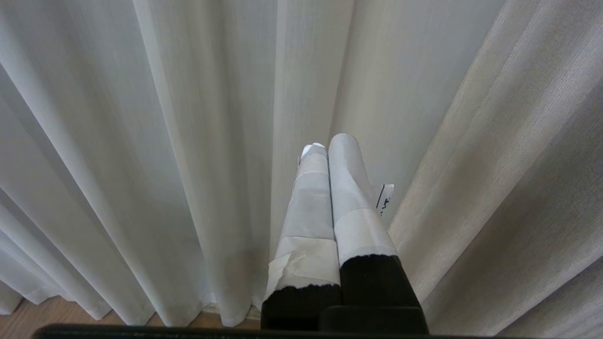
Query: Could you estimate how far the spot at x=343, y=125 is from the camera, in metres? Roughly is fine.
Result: Roughly 0.43 metres.
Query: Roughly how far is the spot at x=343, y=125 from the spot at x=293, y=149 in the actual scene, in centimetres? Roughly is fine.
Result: Roughly 8 centimetres.
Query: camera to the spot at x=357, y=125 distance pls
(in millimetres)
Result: Roughly 422 millimetres.
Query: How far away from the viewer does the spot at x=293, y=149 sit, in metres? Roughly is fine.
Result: Roughly 0.46 metres.
